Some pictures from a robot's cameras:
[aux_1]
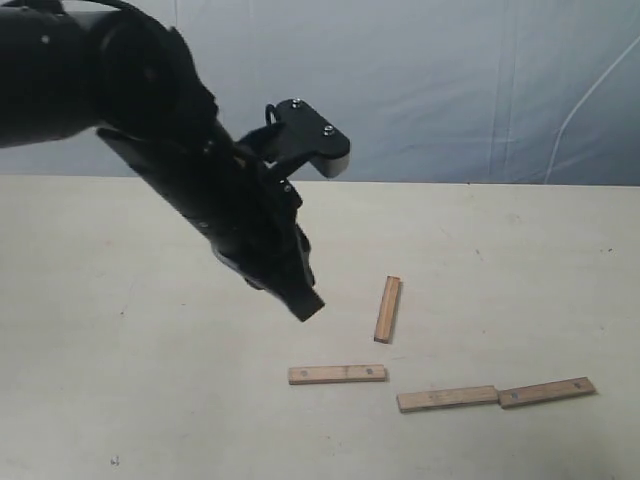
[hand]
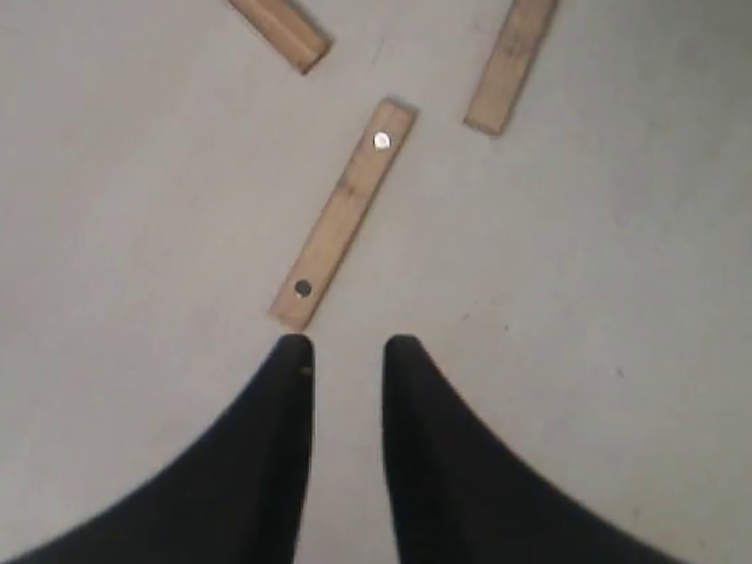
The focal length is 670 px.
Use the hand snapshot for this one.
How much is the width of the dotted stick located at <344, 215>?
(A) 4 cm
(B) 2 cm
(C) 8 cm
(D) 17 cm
(B)
